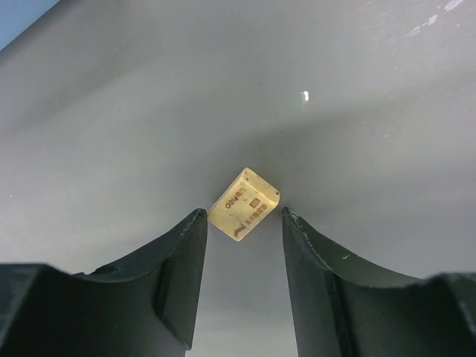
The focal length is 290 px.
Input: How wide do my fingers need to spread to hold the small beige eraser?
Output: 22 millimetres
Input: how far away is the small beige eraser from the camera in this shot
(A) 134 millimetres
(B) 70 millimetres
(C) 37 millimetres
(D) 19 millimetres
Output: (A) 134 millimetres
Input: What size is the small beige eraser along its longest edge?
(A) 340 millimetres
(B) 156 millimetres
(C) 71 millimetres
(D) 33 millimetres
Output: (D) 33 millimetres
